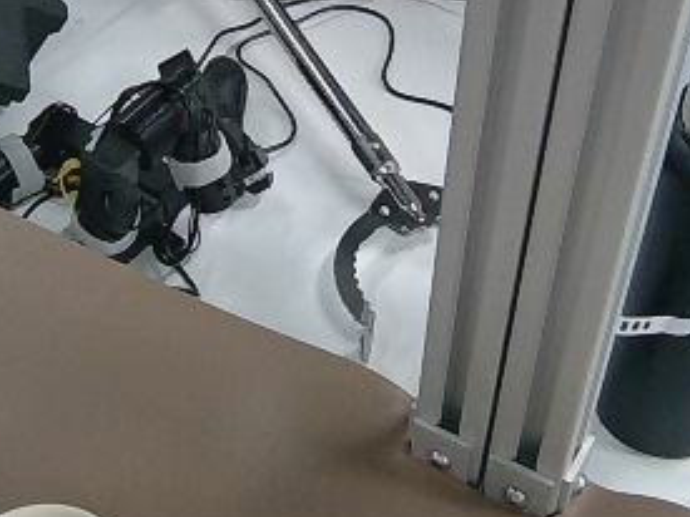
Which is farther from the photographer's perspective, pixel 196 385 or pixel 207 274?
pixel 207 274

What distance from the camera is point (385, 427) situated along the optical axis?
48.9cm

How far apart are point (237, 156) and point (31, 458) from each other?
0.940 feet

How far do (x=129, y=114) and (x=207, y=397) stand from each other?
0.21m

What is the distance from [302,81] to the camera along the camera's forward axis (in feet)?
2.86

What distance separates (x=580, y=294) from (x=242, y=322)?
19.4cm

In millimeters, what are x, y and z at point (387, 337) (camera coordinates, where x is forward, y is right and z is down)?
(666, 24, 45)

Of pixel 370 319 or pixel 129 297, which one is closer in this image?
pixel 129 297

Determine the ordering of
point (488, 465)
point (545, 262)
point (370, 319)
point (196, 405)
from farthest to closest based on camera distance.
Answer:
point (370, 319) > point (196, 405) > point (488, 465) > point (545, 262)

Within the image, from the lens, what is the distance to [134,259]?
69.5 centimetres

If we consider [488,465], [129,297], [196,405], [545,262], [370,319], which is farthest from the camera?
[370,319]

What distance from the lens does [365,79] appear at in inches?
35.10

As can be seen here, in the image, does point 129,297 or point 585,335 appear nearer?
point 585,335

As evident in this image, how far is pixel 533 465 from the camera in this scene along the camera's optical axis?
44.6 centimetres

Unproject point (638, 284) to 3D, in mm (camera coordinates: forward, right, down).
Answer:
(559, 139, 12)

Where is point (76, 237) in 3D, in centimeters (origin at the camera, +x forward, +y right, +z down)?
(68.1, -15.9, -1.3)

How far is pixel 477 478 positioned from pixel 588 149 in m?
0.17

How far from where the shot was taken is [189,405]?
0.50 meters

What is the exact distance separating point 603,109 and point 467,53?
0.142ft

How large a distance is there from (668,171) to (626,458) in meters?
0.17

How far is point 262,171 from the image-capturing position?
2.494 feet

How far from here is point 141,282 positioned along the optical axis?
1.807 ft

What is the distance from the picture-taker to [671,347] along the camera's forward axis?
0.57 metres
